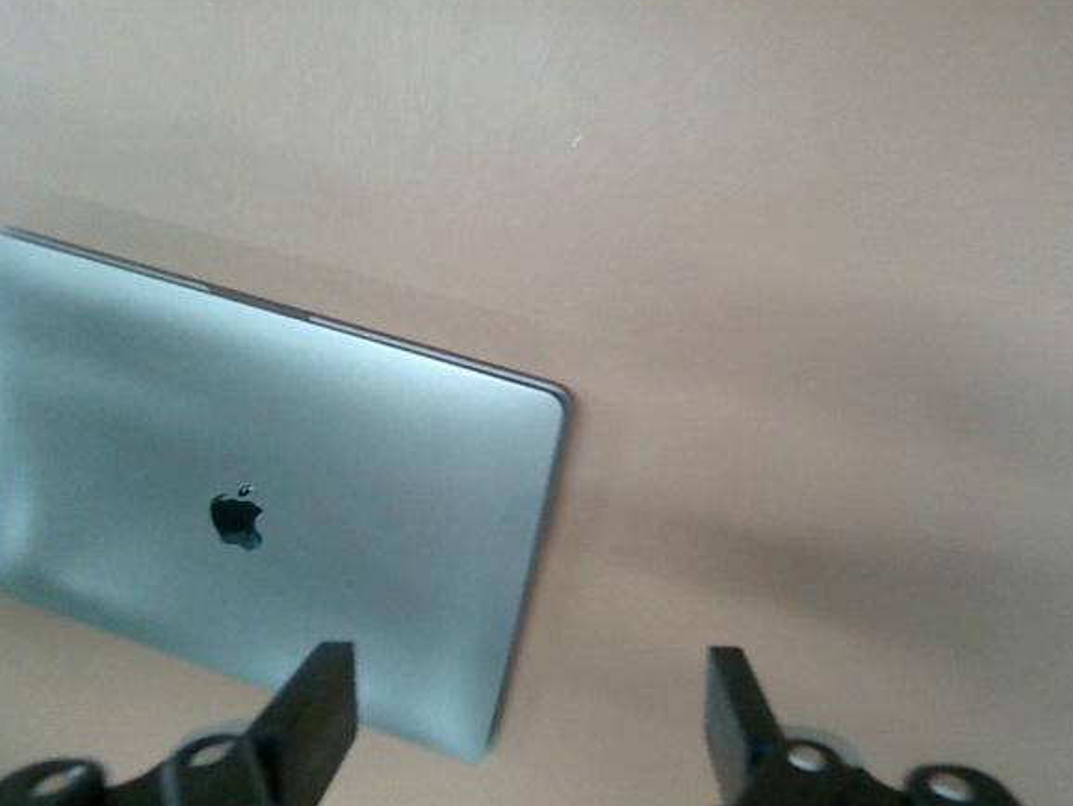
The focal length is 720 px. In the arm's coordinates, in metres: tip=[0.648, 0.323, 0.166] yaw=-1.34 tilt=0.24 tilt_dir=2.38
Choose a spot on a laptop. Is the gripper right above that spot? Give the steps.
Laptop: pixel (234, 480)
Where the gripper would land: (631, 452)
Offset right in the image: about -0.197 m
Offset up in the image: about -0.021 m
Image right, in the arm's axes = (cos(yaw), sin(yaw)) = (cos(-1.34), sin(-1.34)) = (0.229, -0.973)
Image up, in the arm's axes = (-sin(yaw), cos(yaw)) = (0.973, 0.229)
Move = offset right * image right + offset up * image up = -0.197 * (0.229, -0.973) + (-0.021) * (0.973, 0.229) = (-0.066, 0.187) m
Goal = tip + move = (0.648, 0.323) + (-0.066, 0.187) = (0.582, 0.510) m
Length of the move = sqrt((-0.066)^2 + 0.187^2) = 0.198 m
Lined up (within 0.02 m)? 0.198 >= 0.02, so no
